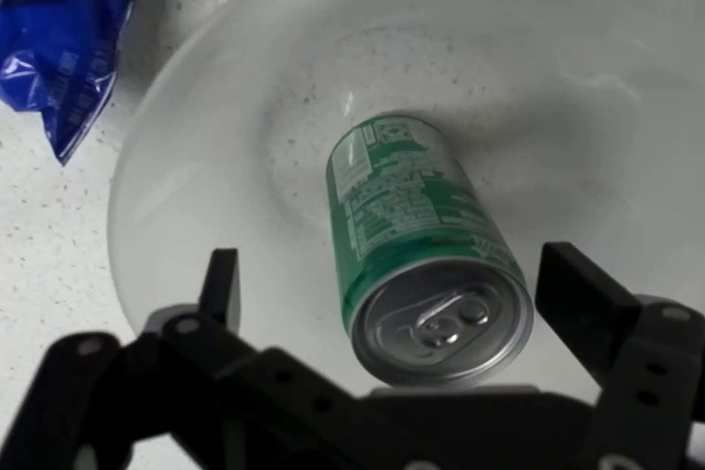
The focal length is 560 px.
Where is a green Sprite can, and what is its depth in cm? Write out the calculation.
Location: (436, 307)
Edges: (339, 292), (489, 217)
Apparent span = √((489 - 339)² + (292 - 217)²) = 168 px
Actual span ≈ 5.2 cm
Distance from the camera = focal length · actual span / apparent span = 560 · 5.2 / 168 = 17.3 cm
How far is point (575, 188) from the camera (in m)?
0.26
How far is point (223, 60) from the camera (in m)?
0.18
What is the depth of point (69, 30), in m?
0.18
